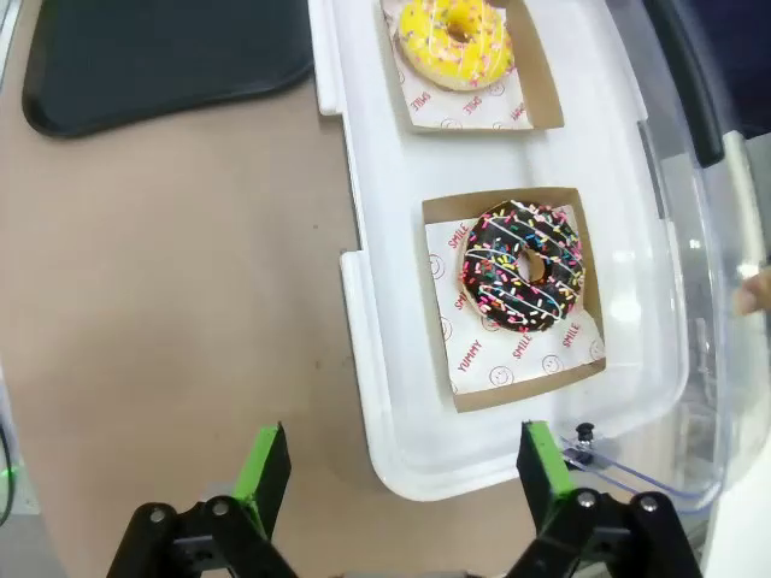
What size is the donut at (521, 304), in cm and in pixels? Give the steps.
Real span ≈ 9.0 cm
Opposite edges: (513, 331), (532, 203)
Span in the image = √((532 - 513)² + (331 - 203)²) = 129 px
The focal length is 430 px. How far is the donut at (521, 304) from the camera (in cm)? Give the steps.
Depth = focal length · real span / span in the image = 430 · 9.0 / 129 = 30.0 cm
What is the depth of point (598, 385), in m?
0.34
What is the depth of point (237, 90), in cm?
28.4
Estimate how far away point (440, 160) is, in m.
0.31
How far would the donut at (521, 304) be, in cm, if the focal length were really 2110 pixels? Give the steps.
Depth = focal length · real span / span in the image = 2110 · 9.0 / 129 = 147.2 cm
